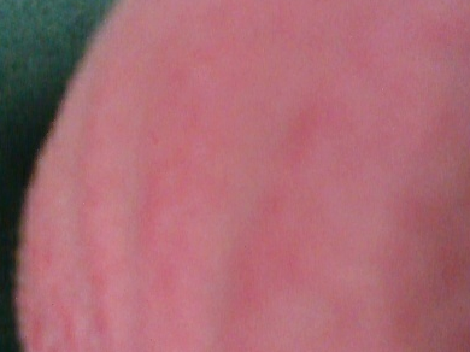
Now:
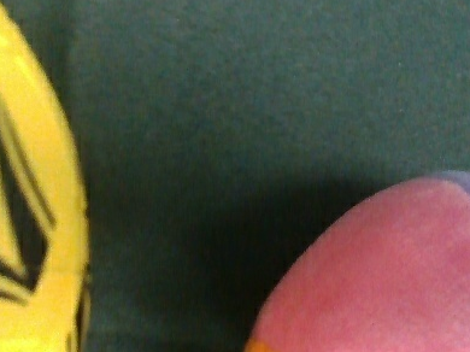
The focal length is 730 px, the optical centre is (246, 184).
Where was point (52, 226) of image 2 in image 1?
out of view
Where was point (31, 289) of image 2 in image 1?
out of view
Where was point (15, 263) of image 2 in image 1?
out of view
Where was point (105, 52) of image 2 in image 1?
out of view
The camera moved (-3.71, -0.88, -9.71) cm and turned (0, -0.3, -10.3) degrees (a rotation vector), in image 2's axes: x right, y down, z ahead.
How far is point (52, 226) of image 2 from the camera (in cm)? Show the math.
Same point in image 1: out of view, so can't triangulate
Estimated depth: about 14.1 cm
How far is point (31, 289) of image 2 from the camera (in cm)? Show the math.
Same point in image 1: out of view, so can't triangulate
Estimated depth: about 13.3 cm
